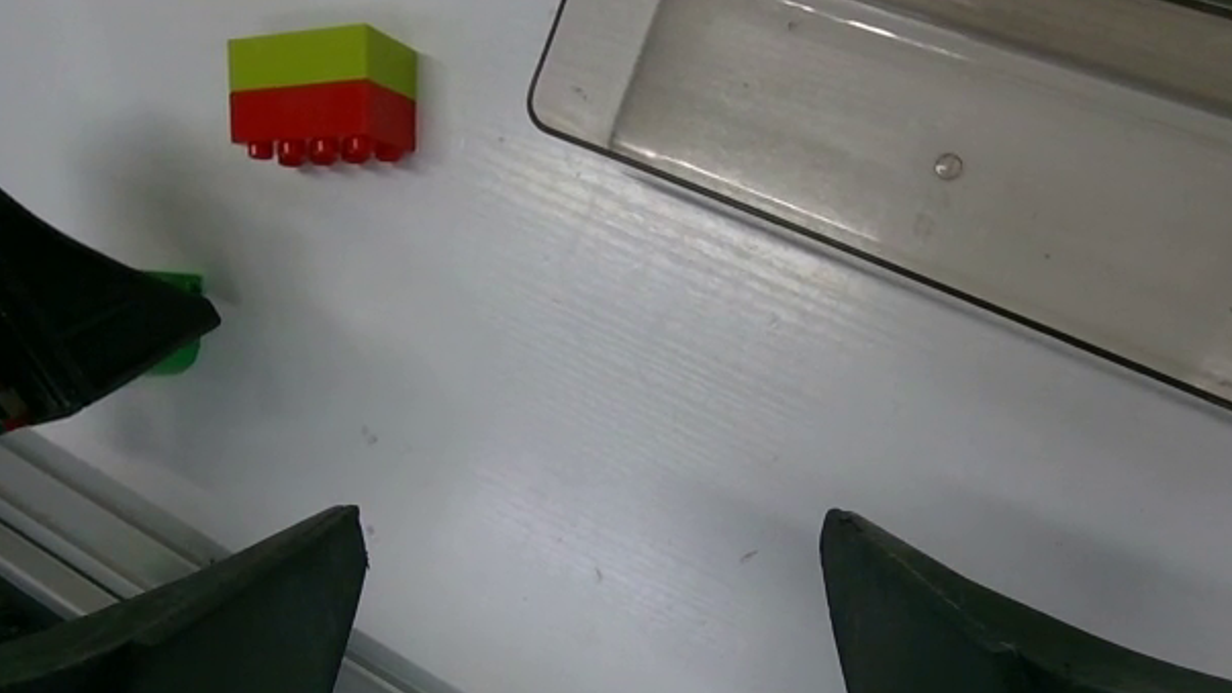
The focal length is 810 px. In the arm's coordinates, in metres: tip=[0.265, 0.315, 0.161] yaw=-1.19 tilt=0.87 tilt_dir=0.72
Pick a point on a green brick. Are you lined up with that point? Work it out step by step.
Green brick: at (360, 52)
Going straight down, the gripper lands at: (756, 454)
Gap right in the picture ≈ -0.133 m
Gap up in the picture ≈ 0.143 m
Picture right, in the arm's axes = (cos(yaw), sin(yaw)) = (cos(-1.19), sin(-1.19)) = (0.372, -0.928)
Picture up, in the arm's axes = (-sin(yaw), cos(yaw)) = (0.928, 0.372)
Move = gap right × picture right + gap up × picture up = -0.133 × (0.372, -0.928) + 0.143 × (0.928, 0.372) = (0.083, 0.177) m
Goal = tip + move = (0.265, 0.315) + (0.083, 0.177) = (0.348, 0.492) m
Distance to move = √(0.083² + 0.177²) = 0.195 m
Lined up (within 0.02 m)? 0.195 ≥ 0.02, so no
